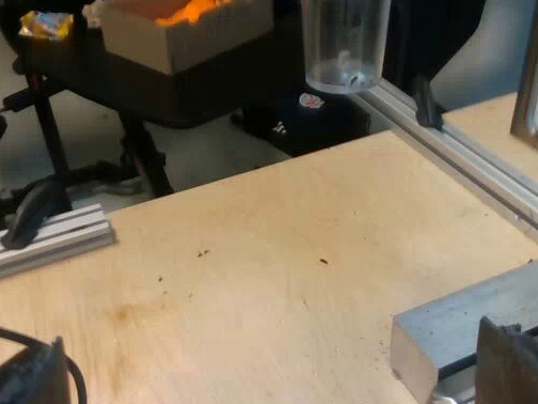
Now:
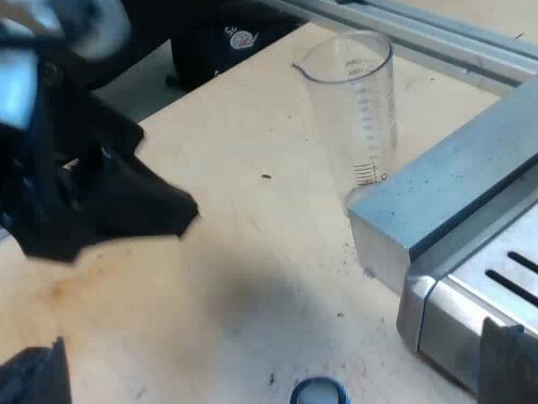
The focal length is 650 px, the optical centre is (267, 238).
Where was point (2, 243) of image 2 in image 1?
[83, 257]
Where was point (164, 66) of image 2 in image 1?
hidden
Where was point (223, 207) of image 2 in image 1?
[280, 279]
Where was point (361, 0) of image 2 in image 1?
[440, 127]
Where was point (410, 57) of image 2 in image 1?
[470, 187]
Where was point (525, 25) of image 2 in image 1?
out of view
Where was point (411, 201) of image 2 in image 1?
[449, 327]
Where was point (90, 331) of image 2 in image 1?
[144, 358]
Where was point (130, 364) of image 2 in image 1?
[174, 398]
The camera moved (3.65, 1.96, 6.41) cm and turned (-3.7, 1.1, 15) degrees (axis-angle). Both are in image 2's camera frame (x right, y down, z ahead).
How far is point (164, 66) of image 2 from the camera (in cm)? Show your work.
Match in image 1: hidden, so can't triangulate
Depth by eye ≈ 214.6 cm
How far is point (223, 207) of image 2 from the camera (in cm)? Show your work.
Match in image 1: (280, 279)
Lens distortion: small
Without the rotation = (280, 279) rotated by (3.7, -1.1, -15) degrees = (272, 234)
Parallax in x = 272 − 223 = 49 px
Pixels from centre = 272 − 267 = 5 px
Depth = (focal length × move right − pixels from centre × move ahead) ÷ parallax = (650 × 3.65 − 5 × 6.41) ÷ 49 = (2372.5 − 32.05) ÷ 49 = 2340.45 ÷ 49 = 47.8 cm
